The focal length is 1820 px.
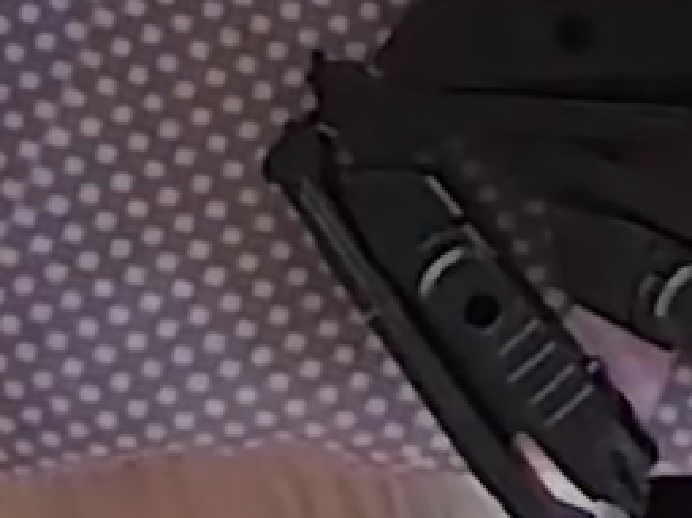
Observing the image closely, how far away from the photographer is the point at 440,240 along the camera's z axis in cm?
27.3

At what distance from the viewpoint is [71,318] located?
29.9cm

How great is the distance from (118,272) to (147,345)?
0.49 inches

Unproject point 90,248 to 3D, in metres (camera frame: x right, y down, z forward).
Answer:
(-0.040, -0.002, 0.298)

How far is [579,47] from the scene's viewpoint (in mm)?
269

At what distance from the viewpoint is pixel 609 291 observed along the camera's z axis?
0.879 ft

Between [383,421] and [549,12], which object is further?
[383,421]

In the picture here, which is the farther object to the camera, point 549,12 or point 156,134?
point 156,134

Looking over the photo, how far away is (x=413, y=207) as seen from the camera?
275mm

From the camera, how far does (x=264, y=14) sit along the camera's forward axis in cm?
29.5

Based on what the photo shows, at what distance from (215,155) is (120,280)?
25 mm

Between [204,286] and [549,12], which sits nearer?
[549,12]

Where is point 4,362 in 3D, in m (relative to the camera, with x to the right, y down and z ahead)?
(-0.054, 0.016, 0.303)

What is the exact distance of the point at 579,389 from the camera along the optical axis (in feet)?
0.883

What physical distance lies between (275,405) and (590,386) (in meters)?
0.053

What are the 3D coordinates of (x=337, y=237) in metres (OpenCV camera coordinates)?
(-0.001, -0.003, 0.276)

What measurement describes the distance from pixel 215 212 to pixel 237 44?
0.089ft

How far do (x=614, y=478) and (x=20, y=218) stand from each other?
0.104m

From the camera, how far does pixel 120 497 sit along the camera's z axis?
393mm

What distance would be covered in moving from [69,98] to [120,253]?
26mm

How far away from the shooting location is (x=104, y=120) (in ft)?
0.980
